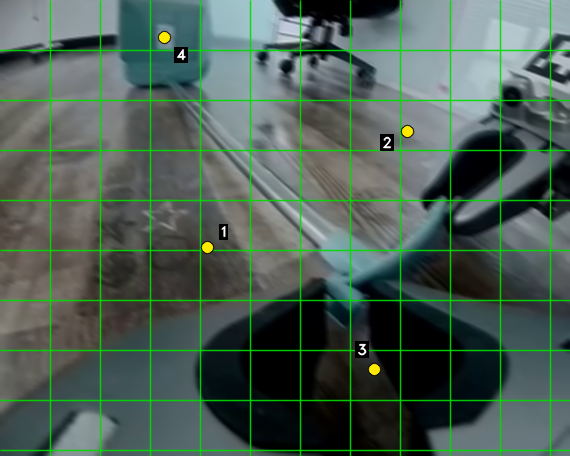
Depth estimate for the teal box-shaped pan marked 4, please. 445 mm
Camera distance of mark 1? 165 mm
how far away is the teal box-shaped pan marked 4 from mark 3 747 mm
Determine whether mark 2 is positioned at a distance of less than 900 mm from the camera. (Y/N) Y
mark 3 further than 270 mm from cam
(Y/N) N
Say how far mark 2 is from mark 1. 476 mm
